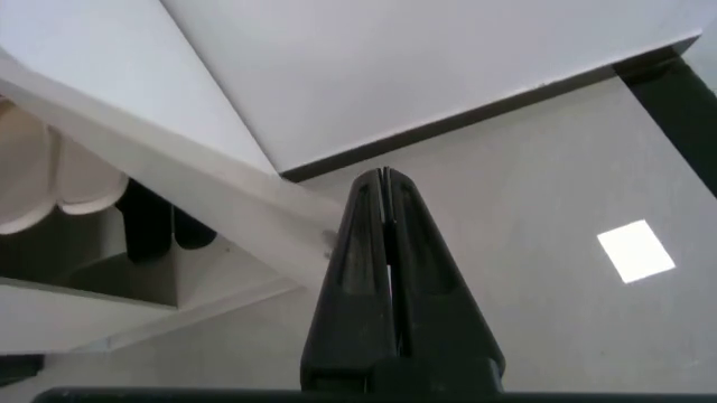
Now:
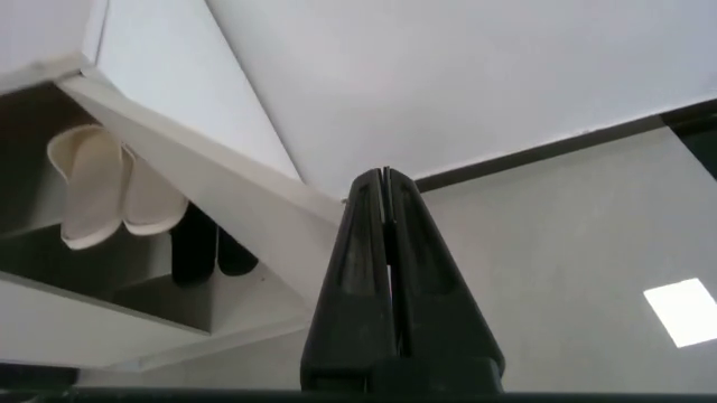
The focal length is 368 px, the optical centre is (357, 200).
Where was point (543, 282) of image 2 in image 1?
[504, 234]
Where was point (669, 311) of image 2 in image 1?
[619, 252]
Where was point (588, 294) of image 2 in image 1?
[546, 243]
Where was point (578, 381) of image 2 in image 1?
[536, 322]
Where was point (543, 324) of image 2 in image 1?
[505, 273]
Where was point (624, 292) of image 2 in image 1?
[578, 238]
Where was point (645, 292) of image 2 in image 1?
[598, 236]
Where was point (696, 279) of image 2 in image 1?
[642, 221]
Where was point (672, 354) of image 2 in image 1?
[618, 290]
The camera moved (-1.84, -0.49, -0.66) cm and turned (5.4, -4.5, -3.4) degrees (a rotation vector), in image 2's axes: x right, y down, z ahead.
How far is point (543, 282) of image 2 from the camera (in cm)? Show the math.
In image 1: (504, 234)
Lens distortion: small
With the camera's turn undone = (504, 234) rotated by (-5.4, 4.5, 3.4) degrees = (538, 281)
Parallax in x = 538 - 543 = -5 px, too small to triangulate
Estimated depth ≈ 89.0 cm
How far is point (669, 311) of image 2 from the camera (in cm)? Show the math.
In image 1: (619, 252)
Lens distortion: small
With the camera's turn undone = (619, 252) rotated by (-5.4, 4.5, 3.4) degrees = (666, 310)
Parallax in x = 666 - 669 = -3 px, too small to triangulate
Estimated depth ≈ 83.0 cm
